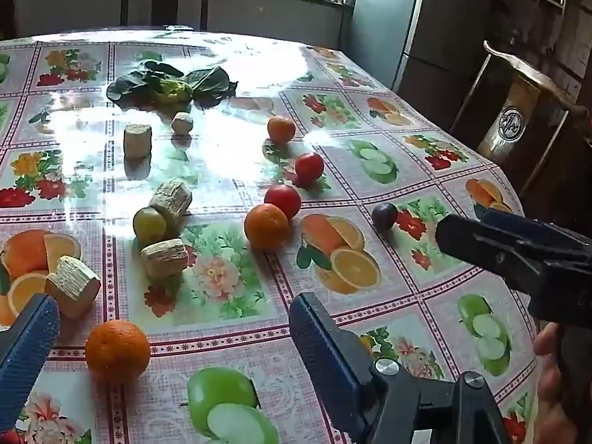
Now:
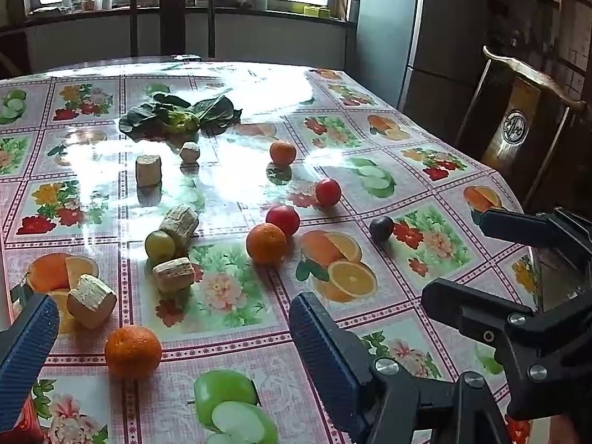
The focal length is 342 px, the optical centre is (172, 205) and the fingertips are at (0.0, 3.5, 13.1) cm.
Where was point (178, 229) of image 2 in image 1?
[170, 207]
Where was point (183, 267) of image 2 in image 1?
[175, 250]
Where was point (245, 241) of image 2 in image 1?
[243, 223]
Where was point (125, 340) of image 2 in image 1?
[111, 337]
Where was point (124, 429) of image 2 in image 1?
[109, 434]
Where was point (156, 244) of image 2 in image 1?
[145, 223]
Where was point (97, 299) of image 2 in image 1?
[78, 286]
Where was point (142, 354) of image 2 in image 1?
[130, 352]
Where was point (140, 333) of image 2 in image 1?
[126, 330]
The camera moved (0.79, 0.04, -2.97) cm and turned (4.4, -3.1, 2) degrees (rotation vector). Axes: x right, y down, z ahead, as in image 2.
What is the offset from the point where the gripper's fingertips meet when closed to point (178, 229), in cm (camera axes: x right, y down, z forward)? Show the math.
Match in image 1: (170, 207)
Lens distortion: small
With the camera's turn undone = (170, 207) rotated by (-4.4, 3.1, -2) degrees = (189, 233)
Shift in x = 189 - 178 = 11 px
Pixels from centre = 189 - 172 = 17 px
Depth = (focal length * move right - pixels from centre * move ahead) / shift = (342 * 0.79 - 17 * (-2.97)) / 11 = (270.18 - (-50.49)) / 11 = 320.67 / 11 = 29.2 cm
Right of the camera = (x - centre x) * depth / focal length = (178 - 172) * 29.2 / 342 = 0.5 cm
Down from the camera = (y - centre y) * depth / focal length = (229 - 205) * 29.2 / 342 = 2.0 cm
From the fingertips = (right, down, depth) - fingertips = (0.5, 2.0, 29.2) - (0.0, 3.5, 13.1) = (0.5, -1.5, 16.1) cm
Would the fingertips close on that exact spot? no
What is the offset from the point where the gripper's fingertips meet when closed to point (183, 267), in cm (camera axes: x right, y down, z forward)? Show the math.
Match in image 1: (175, 250)
Lens distortion: small
With the camera's turn undone = (175, 250) rotated by (-4.4, 3.1, -2) degrees = (196, 277)
Shift in x = 196 - 183 = 13 px
Pixels from centre = 196 - 172 = 24 px
Depth = (focal length * move right - pixels from centre * move ahead) / shift = (342 * 0.79 - 24 * (-2.97)) / 13 = (270.18 - (-71.28)) / 13 = 341.46 / 13 = 26.3 cm
Right of the camera = (x - centre x) * depth / focal length = (183 - 172) * 26.3 / 342 = 0.8 cm
Down from the camera = (y - centre y) * depth / focal length = (267 - 205) * 26.3 / 342 = 4.8 cm
From the fingertips = (right, down, depth) - fingertips = (0.8, 4.8, 26.3) - (0.0, 3.5, 13.1) = (0.8, 1.3, 13.2) cm
Would the fingertips close on that exact spot? no
